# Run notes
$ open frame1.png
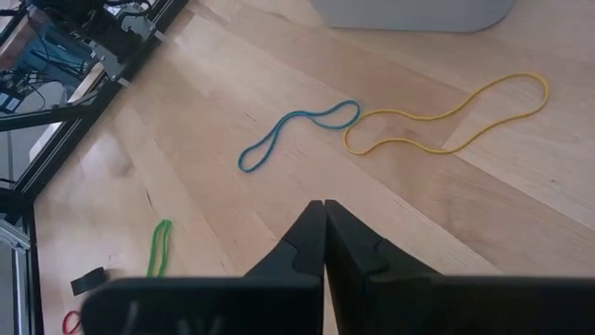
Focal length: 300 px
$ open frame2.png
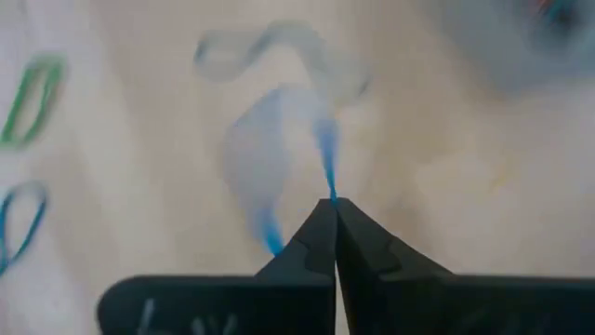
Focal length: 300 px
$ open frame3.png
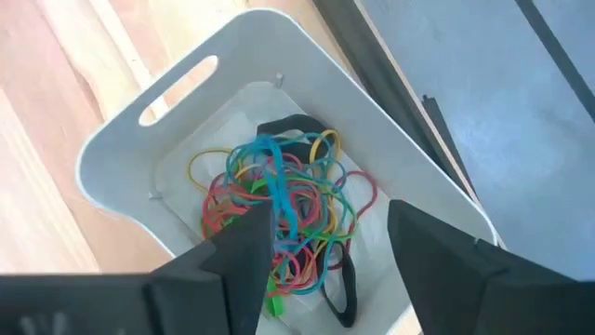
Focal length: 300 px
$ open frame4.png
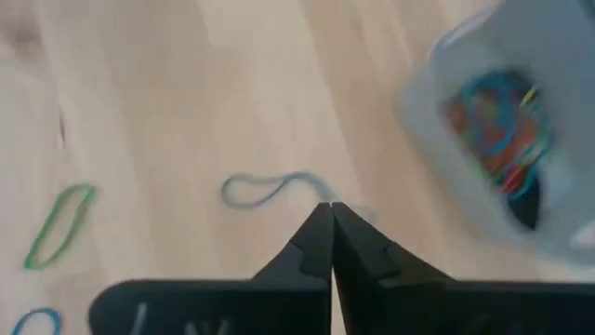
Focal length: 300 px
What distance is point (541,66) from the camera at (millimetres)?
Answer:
279 mm
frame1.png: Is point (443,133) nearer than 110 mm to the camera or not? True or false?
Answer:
False
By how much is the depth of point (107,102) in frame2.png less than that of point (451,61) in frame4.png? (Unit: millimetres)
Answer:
75 mm
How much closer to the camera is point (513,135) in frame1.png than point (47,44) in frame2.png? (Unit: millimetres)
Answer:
30 mm
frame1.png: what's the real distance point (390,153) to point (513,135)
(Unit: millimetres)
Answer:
81 mm
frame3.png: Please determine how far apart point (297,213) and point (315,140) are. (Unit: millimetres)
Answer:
53 mm
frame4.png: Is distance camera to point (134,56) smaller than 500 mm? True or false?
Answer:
True
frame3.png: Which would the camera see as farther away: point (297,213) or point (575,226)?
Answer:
Point (575,226)
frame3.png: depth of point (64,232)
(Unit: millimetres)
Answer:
207 mm
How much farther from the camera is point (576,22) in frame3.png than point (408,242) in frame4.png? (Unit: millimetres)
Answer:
968 mm
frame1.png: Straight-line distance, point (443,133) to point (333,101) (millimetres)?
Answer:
106 mm
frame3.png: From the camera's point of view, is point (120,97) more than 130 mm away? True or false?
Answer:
True
